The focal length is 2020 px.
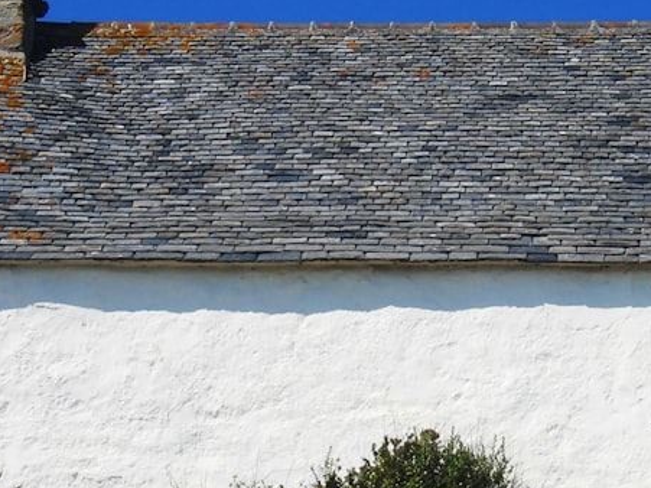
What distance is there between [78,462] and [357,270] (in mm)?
3862

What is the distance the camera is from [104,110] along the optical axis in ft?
87.8

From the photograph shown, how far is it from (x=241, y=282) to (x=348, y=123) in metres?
3.57

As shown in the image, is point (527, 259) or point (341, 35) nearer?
point (527, 259)

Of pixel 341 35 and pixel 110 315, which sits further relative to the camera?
pixel 341 35

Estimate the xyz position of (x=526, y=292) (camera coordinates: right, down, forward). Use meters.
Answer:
(2.32, 0.56, 23.28)

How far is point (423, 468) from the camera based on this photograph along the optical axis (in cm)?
1946

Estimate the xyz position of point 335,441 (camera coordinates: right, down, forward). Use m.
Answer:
(0.12, 2.24, 22.97)

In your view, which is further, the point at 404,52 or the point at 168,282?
the point at 404,52

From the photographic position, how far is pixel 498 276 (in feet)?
76.7

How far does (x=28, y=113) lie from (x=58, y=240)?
307 cm

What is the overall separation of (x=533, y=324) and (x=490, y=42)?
6234 mm

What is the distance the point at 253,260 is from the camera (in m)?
23.6

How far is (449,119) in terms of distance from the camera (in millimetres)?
26272

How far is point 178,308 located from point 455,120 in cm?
490

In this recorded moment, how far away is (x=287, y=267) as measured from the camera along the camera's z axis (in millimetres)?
23608

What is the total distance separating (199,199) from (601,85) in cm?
587

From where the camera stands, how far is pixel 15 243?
941 inches

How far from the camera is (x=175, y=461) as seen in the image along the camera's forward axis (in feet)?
75.6

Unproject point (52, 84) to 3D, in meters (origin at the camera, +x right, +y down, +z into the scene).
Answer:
(-3.64, -2.13, 27.23)

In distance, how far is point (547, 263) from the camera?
76.3ft
